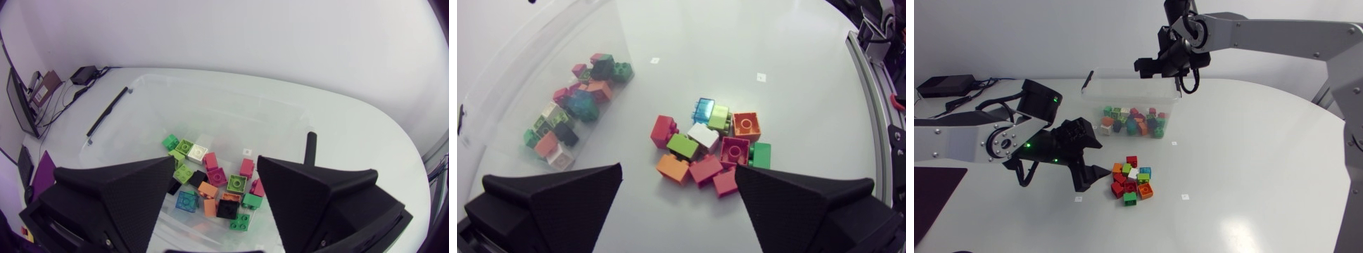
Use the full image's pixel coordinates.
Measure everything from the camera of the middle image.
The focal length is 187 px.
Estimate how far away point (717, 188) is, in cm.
17.2
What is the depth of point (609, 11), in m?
0.216
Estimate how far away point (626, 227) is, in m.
0.193
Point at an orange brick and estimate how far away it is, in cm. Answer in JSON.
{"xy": [672, 167], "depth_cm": 19.4}
